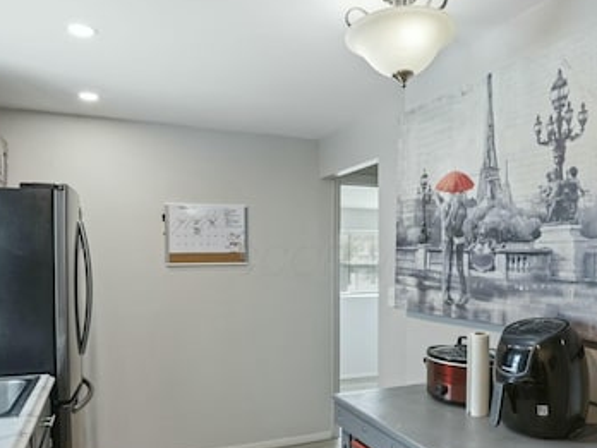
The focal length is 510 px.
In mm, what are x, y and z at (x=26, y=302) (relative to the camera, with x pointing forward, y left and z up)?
(2423, 1243, -372)

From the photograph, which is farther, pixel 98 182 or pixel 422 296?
pixel 98 182

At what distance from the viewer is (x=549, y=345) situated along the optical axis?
1.46 meters

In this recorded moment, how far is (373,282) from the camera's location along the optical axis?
17.7 feet

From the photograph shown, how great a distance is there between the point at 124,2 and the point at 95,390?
2.53 metres

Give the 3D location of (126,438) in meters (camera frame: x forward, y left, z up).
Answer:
(3.47, 1.17, -1.47)

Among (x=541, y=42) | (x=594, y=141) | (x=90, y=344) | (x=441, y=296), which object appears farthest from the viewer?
(x=90, y=344)

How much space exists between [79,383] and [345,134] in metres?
2.26

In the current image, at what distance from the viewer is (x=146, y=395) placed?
11.6ft

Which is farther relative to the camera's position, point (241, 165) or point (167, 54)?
point (241, 165)

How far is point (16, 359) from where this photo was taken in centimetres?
239

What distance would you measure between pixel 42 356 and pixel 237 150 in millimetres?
1962

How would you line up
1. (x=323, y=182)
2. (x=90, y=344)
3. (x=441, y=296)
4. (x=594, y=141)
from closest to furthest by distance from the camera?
(x=594, y=141) < (x=441, y=296) < (x=90, y=344) < (x=323, y=182)

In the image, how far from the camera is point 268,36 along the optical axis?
2.22m

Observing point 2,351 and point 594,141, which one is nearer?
point 594,141

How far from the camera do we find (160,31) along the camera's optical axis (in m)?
2.21

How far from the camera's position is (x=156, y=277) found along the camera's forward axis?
11.8 ft

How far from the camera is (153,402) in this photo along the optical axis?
11.7 feet

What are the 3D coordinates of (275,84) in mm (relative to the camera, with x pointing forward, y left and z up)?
(2807, 114, 739)

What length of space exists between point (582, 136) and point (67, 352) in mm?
2378

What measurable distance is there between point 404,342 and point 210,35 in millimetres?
1836

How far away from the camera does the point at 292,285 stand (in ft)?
12.9

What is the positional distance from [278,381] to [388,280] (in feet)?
4.76
